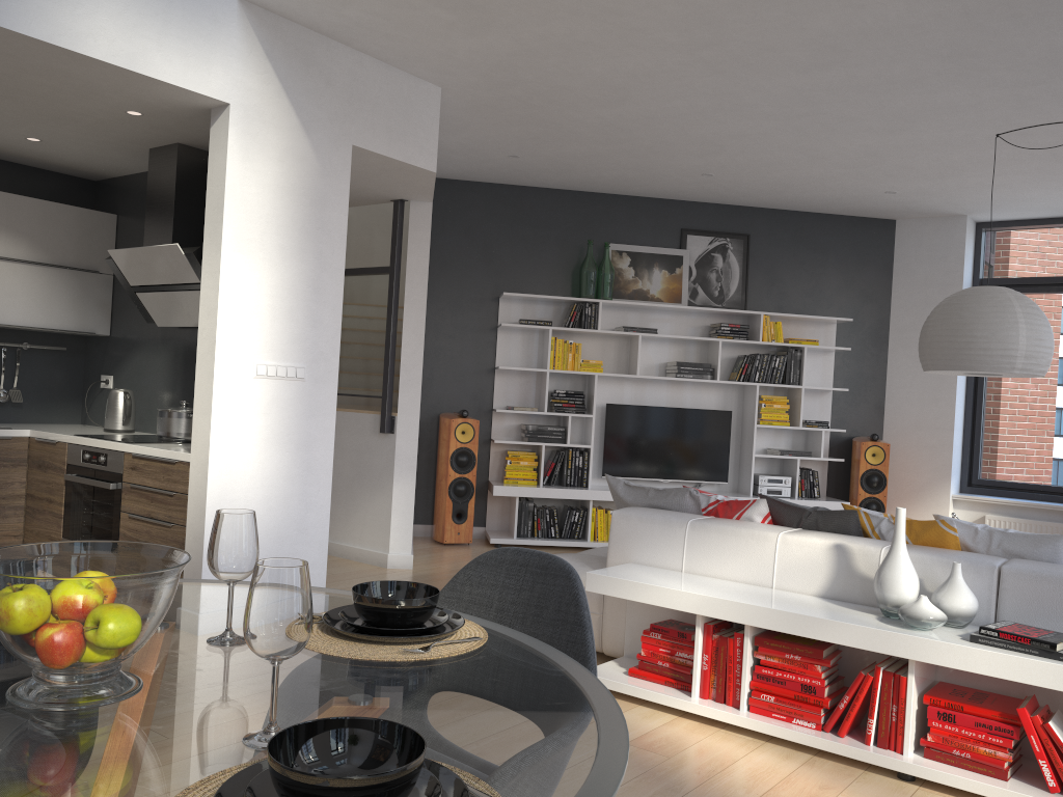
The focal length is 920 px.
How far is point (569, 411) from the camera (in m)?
7.65
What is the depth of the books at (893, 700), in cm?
325.8
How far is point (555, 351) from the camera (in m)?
7.64
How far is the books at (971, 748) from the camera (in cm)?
310.4
